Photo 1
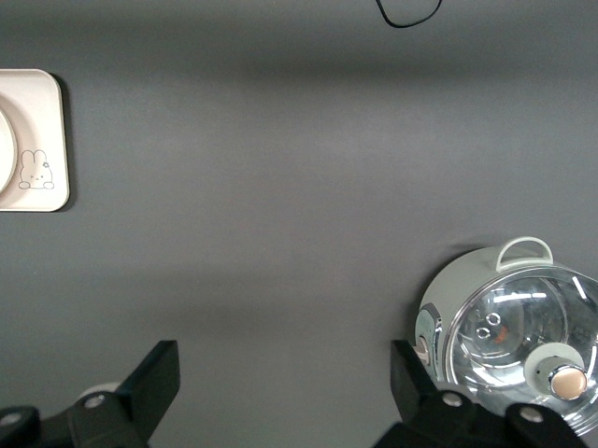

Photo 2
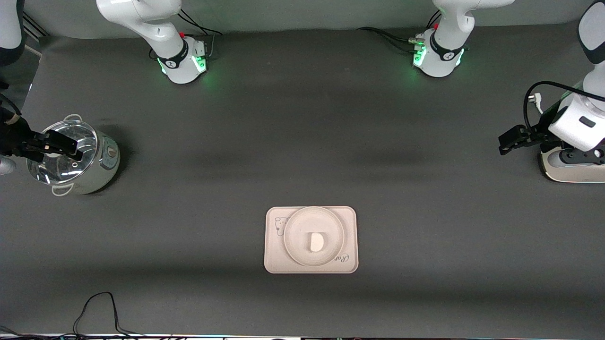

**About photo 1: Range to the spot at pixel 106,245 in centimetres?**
60.1 centimetres

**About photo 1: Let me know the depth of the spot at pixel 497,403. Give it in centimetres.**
49.5 centimetres

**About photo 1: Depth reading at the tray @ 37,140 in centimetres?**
57.7 centimetres

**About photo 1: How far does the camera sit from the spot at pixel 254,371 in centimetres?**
62.3 centimetres

